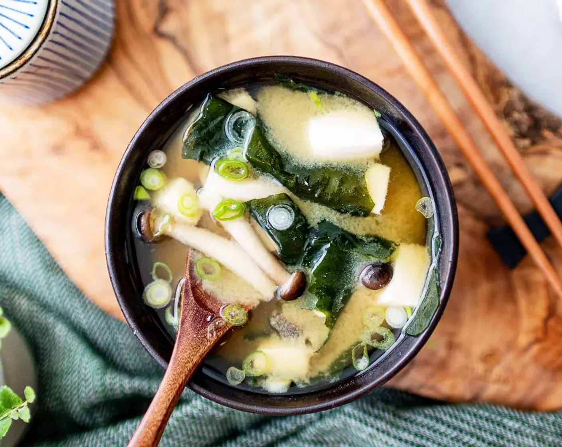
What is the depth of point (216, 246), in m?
0.370
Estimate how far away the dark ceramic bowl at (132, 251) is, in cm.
35.3
